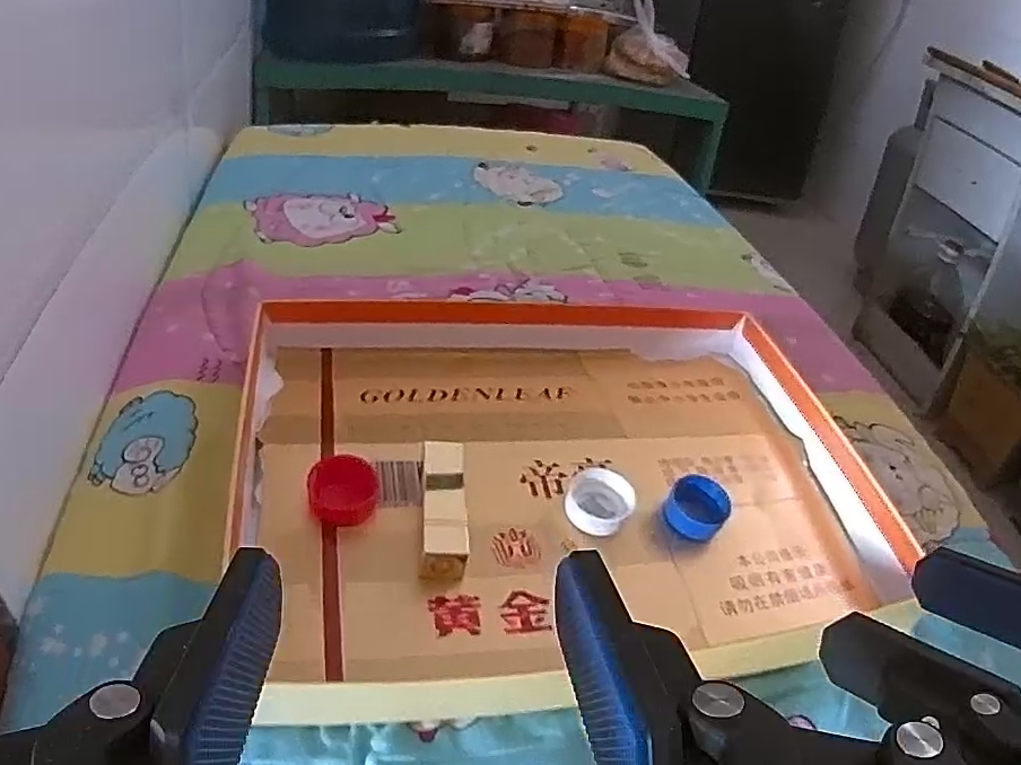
Input: Judging by the image, how wide do you think the red cap at (345, 485) is in meters? Return JSON.
Output: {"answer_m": 0.031}
Input: What's the depth of the red cap at (345, 485) in this frame in meters? Return JSON.
Output: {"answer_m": 0.300}
Input: How far does the blue cap at (696, 506) lie from the point of view of this shot in meters? Return JSON.
Output: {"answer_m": 0.308}
